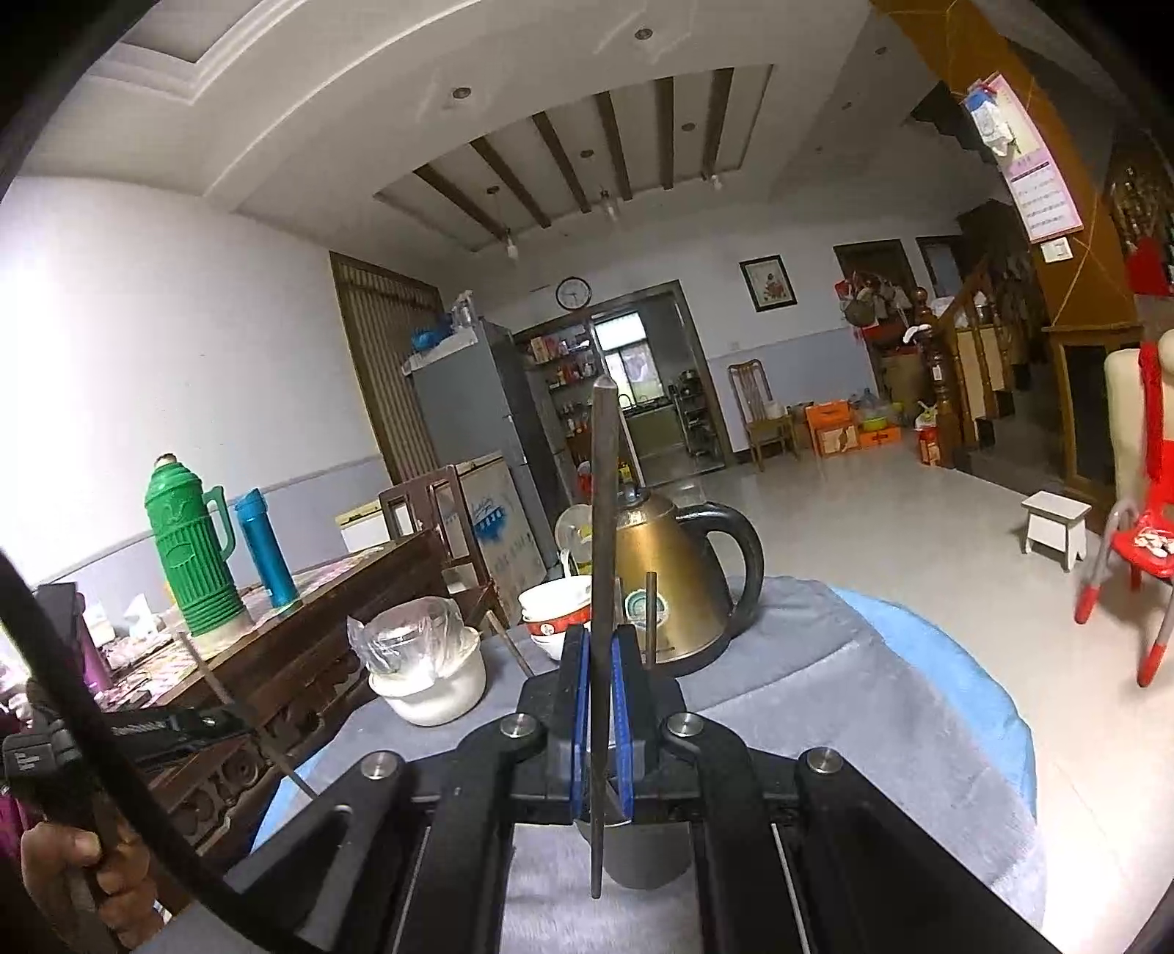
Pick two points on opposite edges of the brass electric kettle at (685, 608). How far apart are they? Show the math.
Actual span ≈ 20.4 cm
Endpoints: (682, 673), (692, 506)
Span in the image = √((692 - 682)² + (673 - 506)²) = 167 px
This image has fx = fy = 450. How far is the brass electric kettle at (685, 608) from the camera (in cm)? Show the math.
Depth = focal length · actual span / span in the image = 450 · 20.4 / 167 = 55.0 cm
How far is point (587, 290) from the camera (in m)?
4.258
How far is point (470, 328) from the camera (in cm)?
278.2
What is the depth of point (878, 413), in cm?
357.7
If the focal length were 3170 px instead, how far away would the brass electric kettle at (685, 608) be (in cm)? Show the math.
Depth = focal length · actual span / span in the image = 3170 · 20.4 / 167 = 387.2 cm
